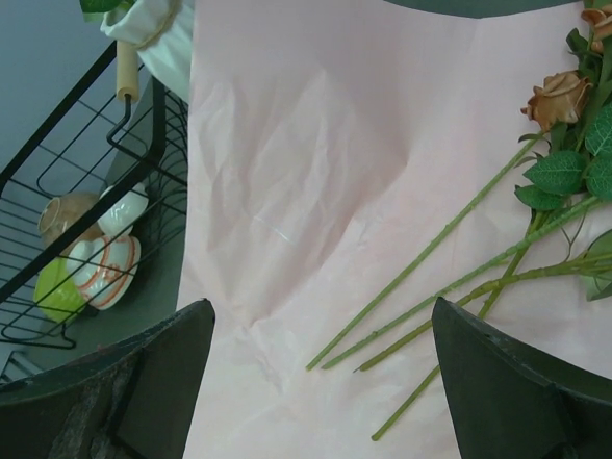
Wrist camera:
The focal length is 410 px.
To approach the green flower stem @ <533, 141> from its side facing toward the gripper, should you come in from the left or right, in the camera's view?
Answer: Left.
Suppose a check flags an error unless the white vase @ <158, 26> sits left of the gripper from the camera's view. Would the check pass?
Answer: Yes.
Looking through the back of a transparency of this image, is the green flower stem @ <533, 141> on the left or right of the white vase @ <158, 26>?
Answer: Left.
